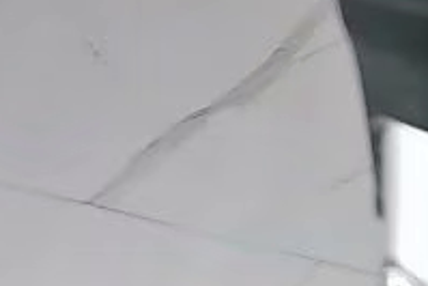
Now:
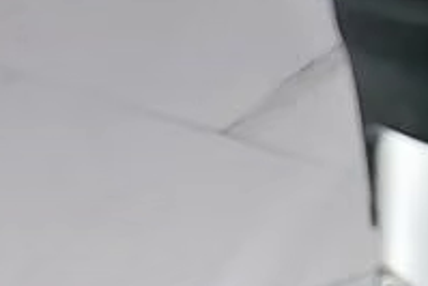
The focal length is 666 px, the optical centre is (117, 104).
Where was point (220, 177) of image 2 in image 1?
[84, 240]
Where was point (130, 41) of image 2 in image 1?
out of view
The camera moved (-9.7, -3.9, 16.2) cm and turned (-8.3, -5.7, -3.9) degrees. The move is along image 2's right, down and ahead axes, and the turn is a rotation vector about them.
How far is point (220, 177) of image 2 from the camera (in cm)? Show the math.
Match in image 1: (84, 240)
Lens distortion: small
Corrected for the turn = (84, 240) rotated by (8.3, 5.7, 3.9) degrees = (145, 141)
Parallax in x = 145 - 220 = -75 px
Pixels from centre = 145 - 117 = 28 px
Depth = (focal length · move right - pixels from centre · move ahead) / parallax = (666 · (-9.7) - 28 · 16.2) / (-75) = (-6460.2 - 453.6) / (-75) = -6913.8 / (-75) = 92.2 cm
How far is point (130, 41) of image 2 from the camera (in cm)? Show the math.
Match in image 1: out of view, so can't triangulate
Depth by eye ≈ 78.7 cm
